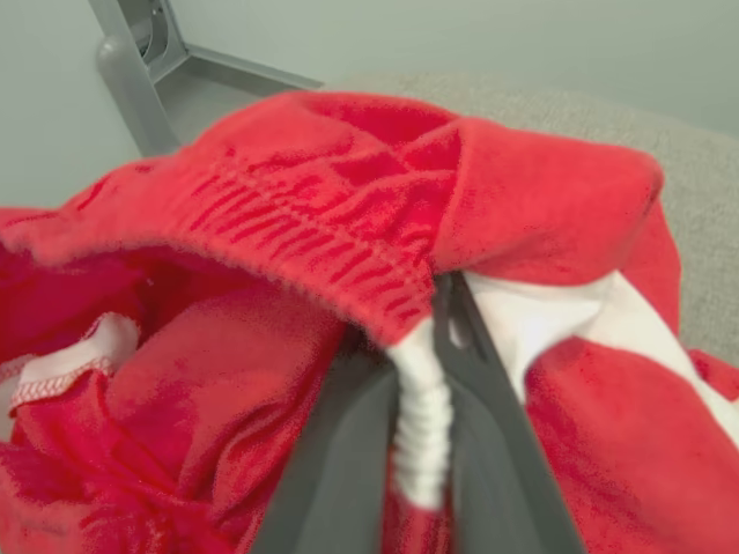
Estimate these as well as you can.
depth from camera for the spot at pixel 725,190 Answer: 10.1 inches
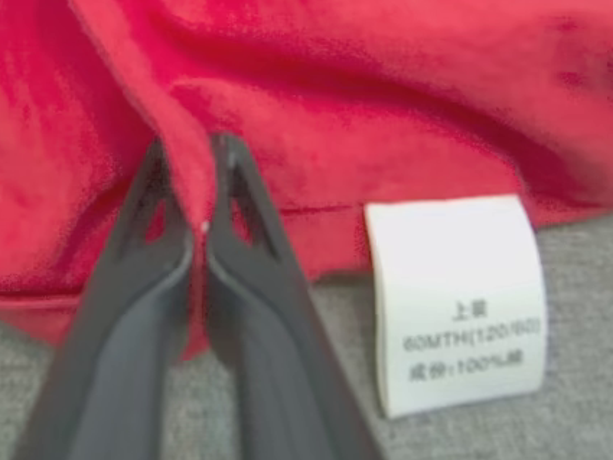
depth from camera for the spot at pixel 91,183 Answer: 3.9 inches
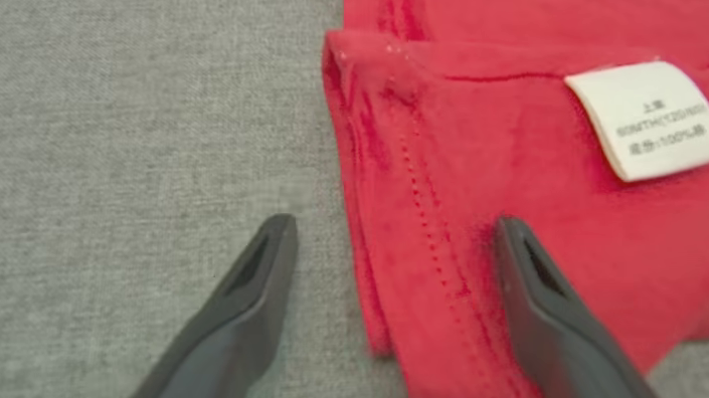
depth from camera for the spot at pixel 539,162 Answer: 4.5 inches
